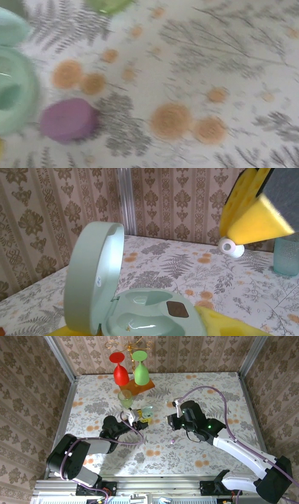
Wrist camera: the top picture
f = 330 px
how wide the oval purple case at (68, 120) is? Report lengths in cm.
6
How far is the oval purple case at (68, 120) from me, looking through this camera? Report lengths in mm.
344
